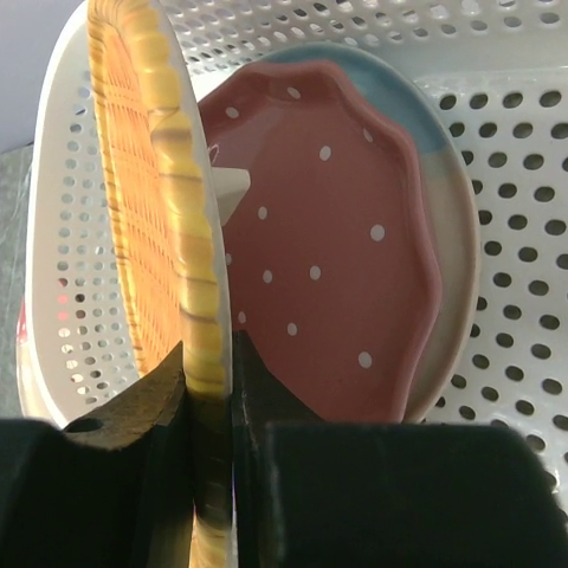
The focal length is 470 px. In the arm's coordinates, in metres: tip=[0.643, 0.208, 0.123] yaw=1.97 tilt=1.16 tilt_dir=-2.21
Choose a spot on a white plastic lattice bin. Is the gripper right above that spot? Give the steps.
White plastic lattice bin: pixel (510, 70)
Where the gripper would land: (346, 330)
Error right in the image: about 0.058 m
Error up in the image: about 0.096 m
Image right, in the arm's axes = (cos(yaw), sin(yaw)) = (cos(1.97), sin(1.97)) = (-0.389, 0.921)
Image up, in the arm's axes = (-sin(yaw), cos(yaw)) = (-0.921, -0.389)
Move = error right * image right + error up * image up = 0.058 * (-0.389, 0.921) + 0.096 * (-0.921, -0.389) = (-0.111, 0.016) m
Target = tip + move = (0.643, 0.208) + (-0.111, 0.016) = (0.532, 0.224) m
Length of the move = sqrt((-0.111)^2 + 0.016^2) = 0.112 m
Lined up (within 0.02 m)? 0.112 >= 0.02, so no
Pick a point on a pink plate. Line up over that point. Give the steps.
Pink plate: pixel (334, 275)
Where the gripper would land: (346, 330)
Error right in the image: about -0.005 m
Error up in the image: about 0.024 m
Image right, in the arm's axes = (cos(yaw), sin(yaw)) = (cos(1.97), sin(1.97)) = (-0.389, 0.921)
Image up, in the arm's axes = (-sin(yaw), cos(yaw)) = (-0.921, -0.389)
Move = error right * image right + error up * image up = -0.005 * (-0.389, 0.921) + 0.024 * (-0.921, -0.389) = (-0.020, -0.014) m
Target = tip + move = (0.643, 0.208) + (-0.020, -0.014) = (0.623, 0.194) m
Length of the move = sqrt((-0.020)^2 + (-0.014)^2) = 0.024 m
Lined up before the move (within 0.02 m)? 0.024 >= 0.02, so no
